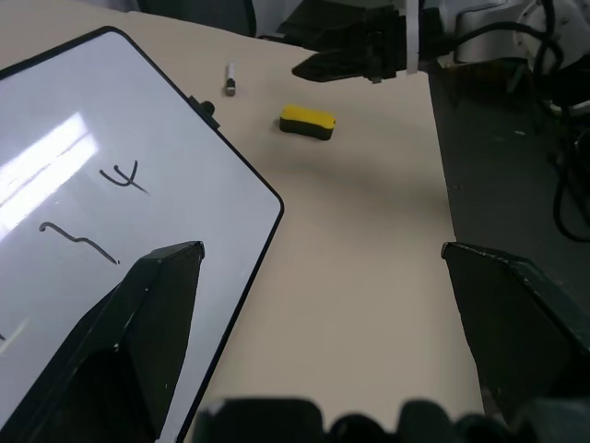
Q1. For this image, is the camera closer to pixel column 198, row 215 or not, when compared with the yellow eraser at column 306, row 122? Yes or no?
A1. yes

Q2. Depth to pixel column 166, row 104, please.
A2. approximately 29.6 centimetres

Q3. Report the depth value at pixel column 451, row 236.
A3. approximately 34.7 centimetres

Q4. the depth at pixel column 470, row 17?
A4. approximately 29.8 centimetres

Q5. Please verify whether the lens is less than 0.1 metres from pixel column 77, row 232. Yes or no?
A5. no

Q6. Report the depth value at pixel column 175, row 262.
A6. approximately 8.1 centimetres

